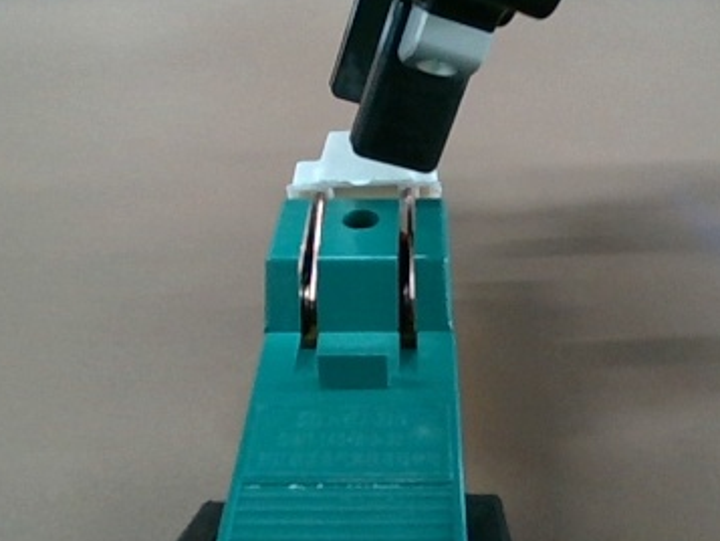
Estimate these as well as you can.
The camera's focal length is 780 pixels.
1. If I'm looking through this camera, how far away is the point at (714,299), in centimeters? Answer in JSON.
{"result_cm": 22.9}
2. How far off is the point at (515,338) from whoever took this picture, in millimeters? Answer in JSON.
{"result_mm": 220}
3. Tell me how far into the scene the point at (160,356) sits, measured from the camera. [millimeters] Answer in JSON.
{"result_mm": 222}
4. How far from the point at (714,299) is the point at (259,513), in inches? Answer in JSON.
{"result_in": 6.2}
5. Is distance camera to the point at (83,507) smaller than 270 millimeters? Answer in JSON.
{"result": true}
